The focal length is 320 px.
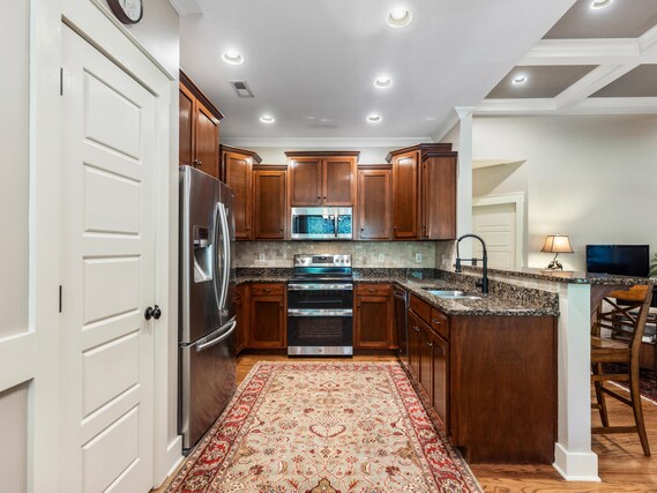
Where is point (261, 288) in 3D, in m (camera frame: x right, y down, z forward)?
(-0.82, 0.51, 3.93)

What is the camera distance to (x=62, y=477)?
1.16 metres

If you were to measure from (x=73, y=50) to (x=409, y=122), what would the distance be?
3.40m

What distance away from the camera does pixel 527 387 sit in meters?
1.88

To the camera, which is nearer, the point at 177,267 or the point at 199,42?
the point at 177,267

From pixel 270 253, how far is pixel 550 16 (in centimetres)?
375

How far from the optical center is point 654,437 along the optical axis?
2.14 meters

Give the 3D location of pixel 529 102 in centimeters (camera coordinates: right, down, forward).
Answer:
(236, -170, 371)

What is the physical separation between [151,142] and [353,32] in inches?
61.3

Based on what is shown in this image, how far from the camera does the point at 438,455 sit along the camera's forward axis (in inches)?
78.1

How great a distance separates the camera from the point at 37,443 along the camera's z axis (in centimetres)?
102

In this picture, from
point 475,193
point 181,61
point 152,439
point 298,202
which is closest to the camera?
point 152,439

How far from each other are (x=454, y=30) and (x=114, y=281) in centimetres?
259

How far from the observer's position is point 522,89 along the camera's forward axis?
3.52 metres

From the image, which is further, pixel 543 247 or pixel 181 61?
pixel 543 247

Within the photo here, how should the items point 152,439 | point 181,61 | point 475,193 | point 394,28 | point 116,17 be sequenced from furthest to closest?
1. point 475,193
2. point 181,61
3. point 394,28
4. point 152,439
5. point 116,17

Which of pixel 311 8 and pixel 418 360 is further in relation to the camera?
pixel 418 360

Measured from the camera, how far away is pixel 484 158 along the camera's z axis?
4882 millimetres

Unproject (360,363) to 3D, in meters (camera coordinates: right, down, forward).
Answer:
(0.37, 1.34, 3.67)

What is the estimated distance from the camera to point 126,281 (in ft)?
5.02

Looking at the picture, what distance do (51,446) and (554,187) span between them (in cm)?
613

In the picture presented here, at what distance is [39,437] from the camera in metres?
1.03

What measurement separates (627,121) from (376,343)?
5202 millimetres
